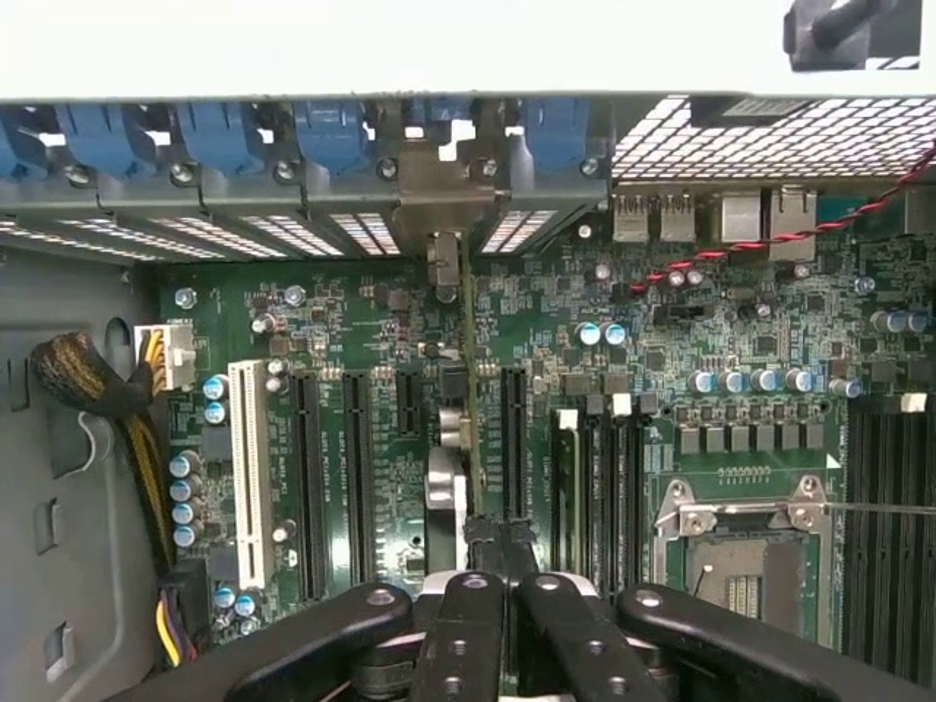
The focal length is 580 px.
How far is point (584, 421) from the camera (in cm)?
22.0
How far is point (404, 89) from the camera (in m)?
0.07
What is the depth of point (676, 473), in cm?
23.4
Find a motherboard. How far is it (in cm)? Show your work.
Pixel: (661, 424)
Edges: (171, 432), (848, 429)
Size in the image = √((848 - 171)² + (432 - 429)²) = 677 px
True size ≈ 27.4 cm
Distance = focal length · true size / size in the image = 580 · 27.4 / 677 = 23.5 cm
